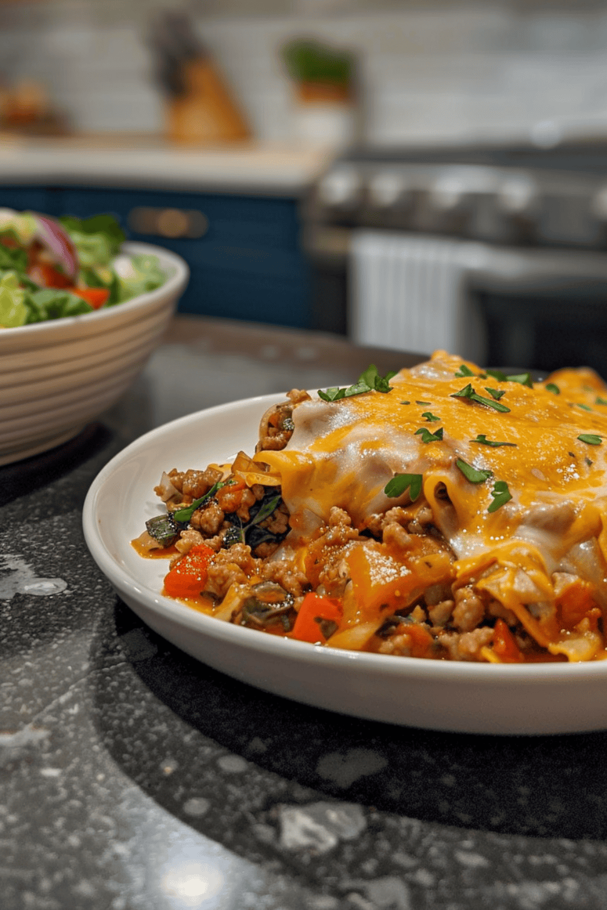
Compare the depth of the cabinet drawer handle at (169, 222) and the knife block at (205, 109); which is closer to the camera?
The cabinet drawer handle.
